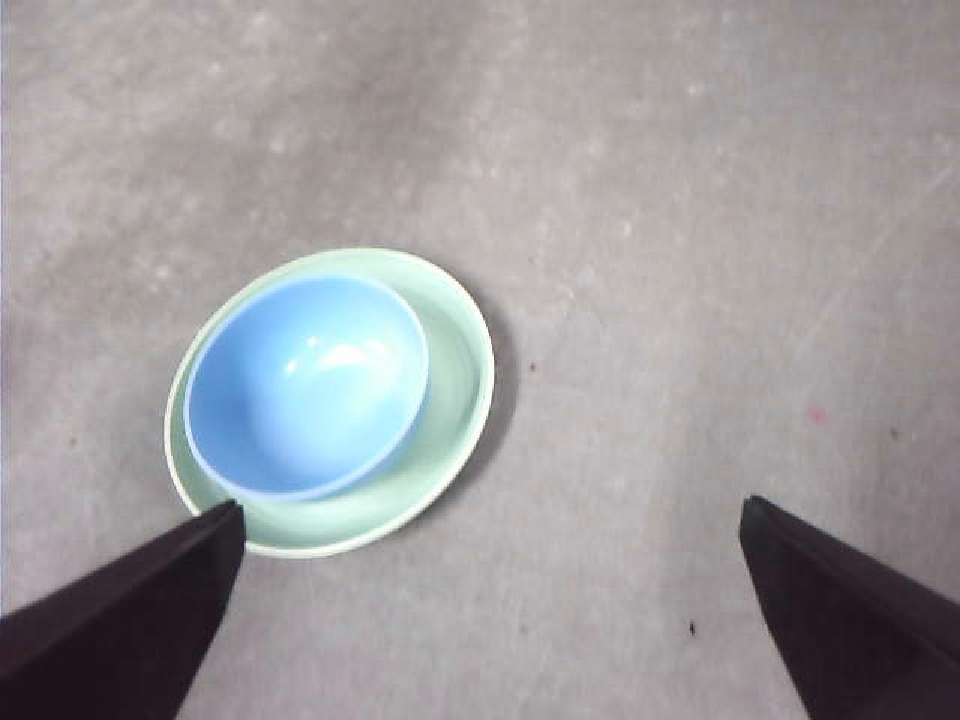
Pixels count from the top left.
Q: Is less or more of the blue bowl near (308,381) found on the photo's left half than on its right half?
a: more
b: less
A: a
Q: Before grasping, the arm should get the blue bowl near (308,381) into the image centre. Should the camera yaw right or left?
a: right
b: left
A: b
